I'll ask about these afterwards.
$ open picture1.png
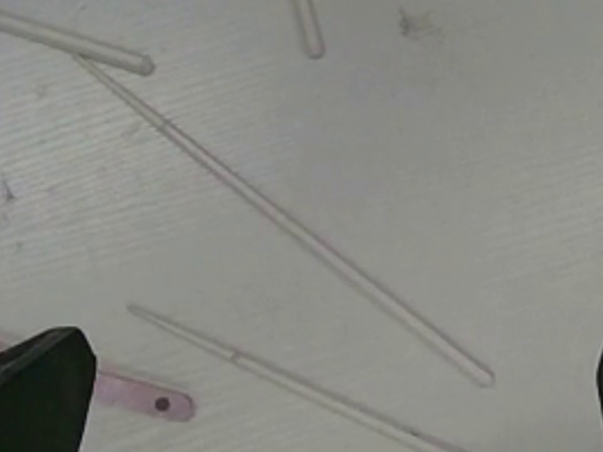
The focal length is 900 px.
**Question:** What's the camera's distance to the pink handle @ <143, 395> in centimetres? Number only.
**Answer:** 38.4

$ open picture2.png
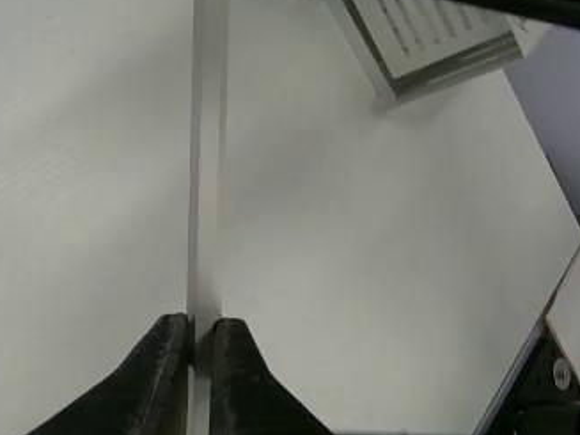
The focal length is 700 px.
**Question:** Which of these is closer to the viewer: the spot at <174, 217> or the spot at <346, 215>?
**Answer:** spot at <174, 217>

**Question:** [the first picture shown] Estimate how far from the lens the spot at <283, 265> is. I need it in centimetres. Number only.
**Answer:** 39.3

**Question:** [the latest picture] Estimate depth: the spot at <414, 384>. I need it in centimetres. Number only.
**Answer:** 53.1

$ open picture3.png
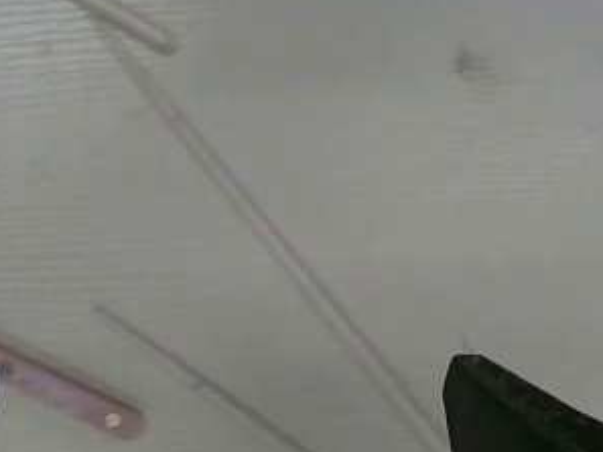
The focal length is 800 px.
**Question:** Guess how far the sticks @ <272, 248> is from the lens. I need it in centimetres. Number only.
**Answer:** 31.6

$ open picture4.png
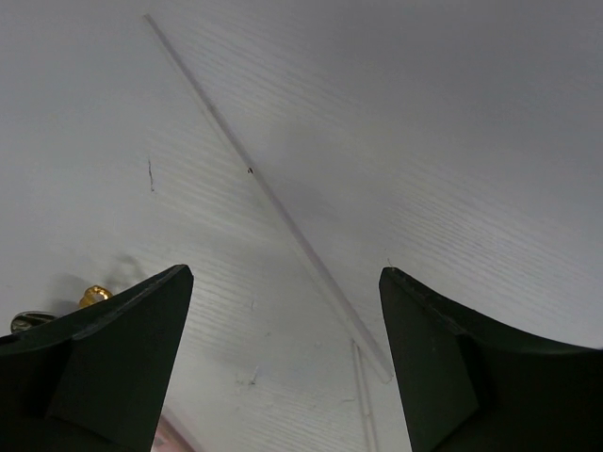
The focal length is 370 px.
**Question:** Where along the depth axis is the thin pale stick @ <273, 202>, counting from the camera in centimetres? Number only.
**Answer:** 19.3

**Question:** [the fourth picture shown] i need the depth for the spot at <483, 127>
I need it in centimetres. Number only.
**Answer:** 18.2

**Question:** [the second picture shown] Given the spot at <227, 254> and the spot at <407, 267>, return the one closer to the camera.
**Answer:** spot at <227, 254>

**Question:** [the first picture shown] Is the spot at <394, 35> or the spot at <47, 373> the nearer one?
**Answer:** spot at <47, 373>

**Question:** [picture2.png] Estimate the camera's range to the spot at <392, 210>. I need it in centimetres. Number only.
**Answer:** 55.4

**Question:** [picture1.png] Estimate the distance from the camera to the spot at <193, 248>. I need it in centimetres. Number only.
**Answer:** 39.3

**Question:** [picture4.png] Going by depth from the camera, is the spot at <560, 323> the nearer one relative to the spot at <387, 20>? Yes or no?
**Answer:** no

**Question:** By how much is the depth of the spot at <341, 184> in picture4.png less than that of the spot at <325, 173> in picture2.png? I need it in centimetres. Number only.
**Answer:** 31.9

